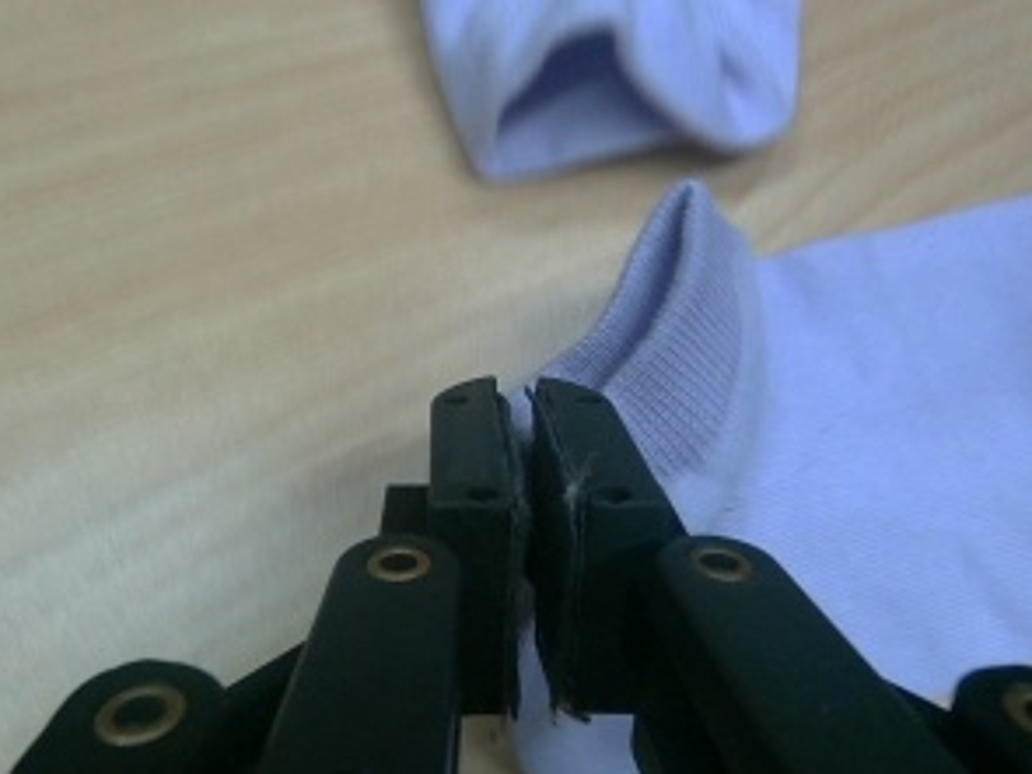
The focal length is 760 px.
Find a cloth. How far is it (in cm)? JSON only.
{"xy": [582, 78], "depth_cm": 15.5}
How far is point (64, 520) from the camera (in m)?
0.12
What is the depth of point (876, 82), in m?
0.18
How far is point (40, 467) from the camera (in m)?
0.13
